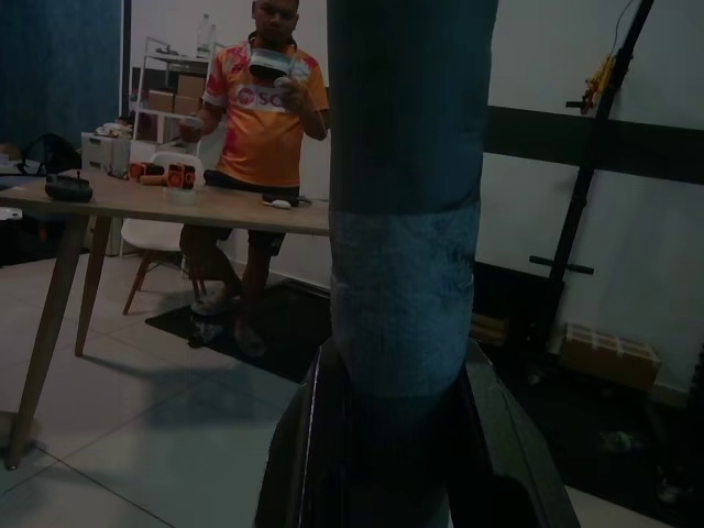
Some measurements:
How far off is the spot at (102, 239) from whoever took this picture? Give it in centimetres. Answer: 144.6cm.
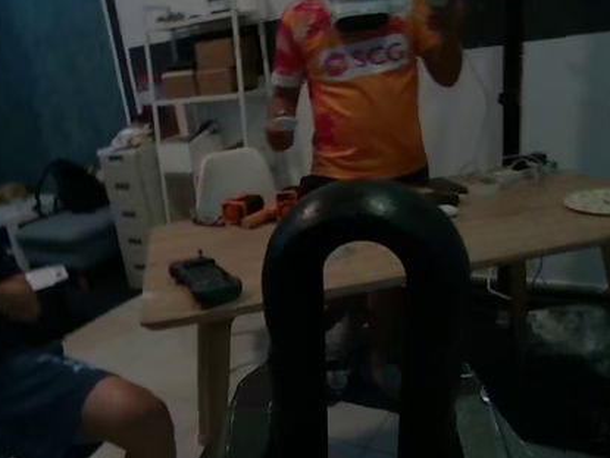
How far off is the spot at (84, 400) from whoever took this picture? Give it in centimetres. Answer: 111.1cm.
